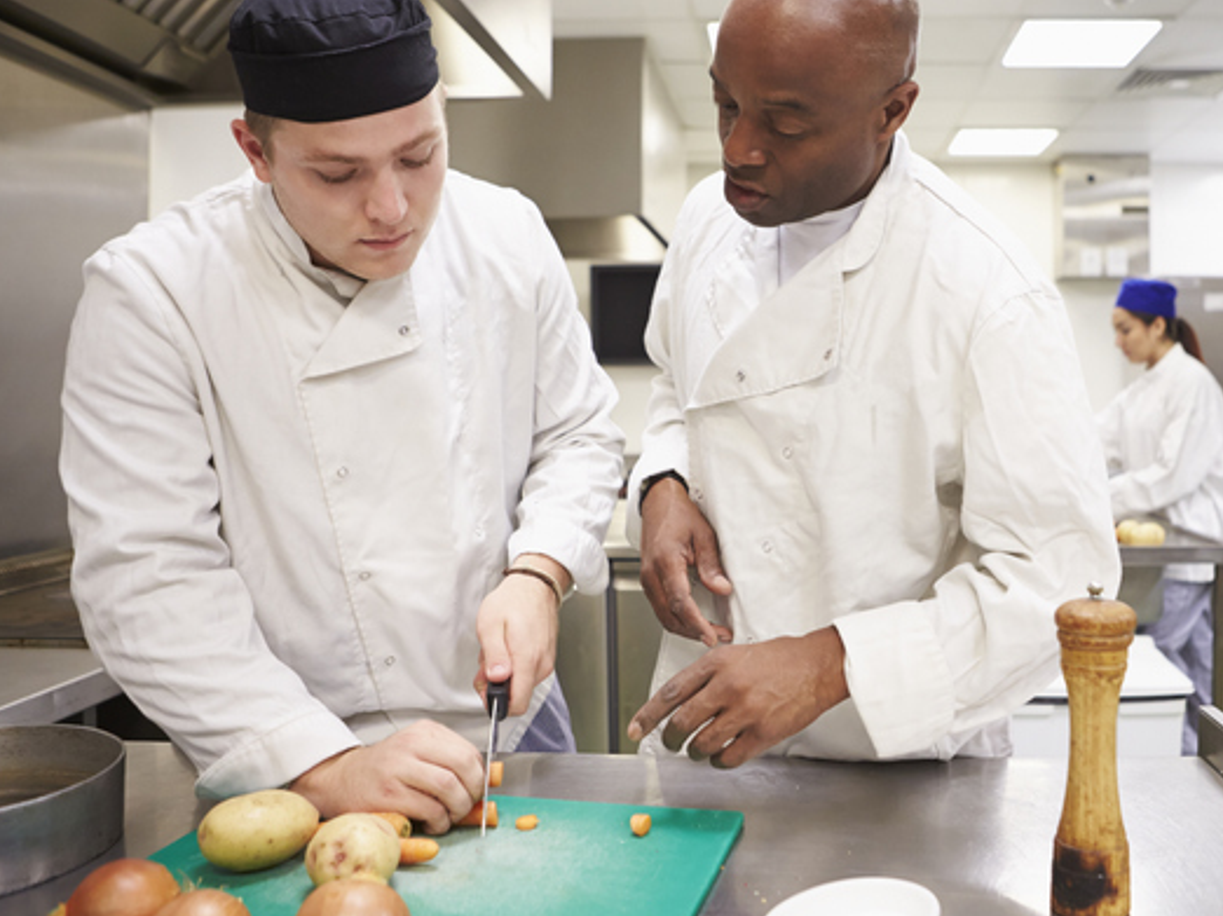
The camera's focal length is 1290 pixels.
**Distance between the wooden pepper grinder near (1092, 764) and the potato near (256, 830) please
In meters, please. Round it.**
About 0.59 m, straight-line.

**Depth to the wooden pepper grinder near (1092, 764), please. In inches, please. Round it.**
Maybe 33 in.

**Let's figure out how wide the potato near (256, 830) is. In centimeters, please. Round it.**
5 cm

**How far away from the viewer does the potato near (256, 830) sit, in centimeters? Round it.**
Roughly 93 cm.

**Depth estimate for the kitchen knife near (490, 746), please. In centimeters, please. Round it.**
That's 102 cm.

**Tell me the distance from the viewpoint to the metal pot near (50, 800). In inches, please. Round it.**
It's 36 in away.

